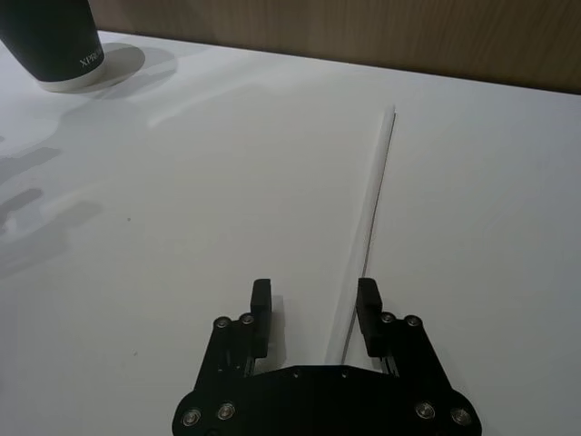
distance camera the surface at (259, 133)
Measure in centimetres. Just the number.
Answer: 27.5
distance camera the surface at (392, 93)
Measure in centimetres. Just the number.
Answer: 30.8
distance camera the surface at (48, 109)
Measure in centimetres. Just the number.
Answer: 29.6
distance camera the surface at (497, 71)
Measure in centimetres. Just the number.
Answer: 30.3
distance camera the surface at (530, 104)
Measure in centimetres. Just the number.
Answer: 29.5
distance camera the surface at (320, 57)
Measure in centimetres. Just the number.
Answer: 34.2
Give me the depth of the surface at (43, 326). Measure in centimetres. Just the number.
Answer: 18.0
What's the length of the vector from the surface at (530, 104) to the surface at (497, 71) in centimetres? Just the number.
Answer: 4.0
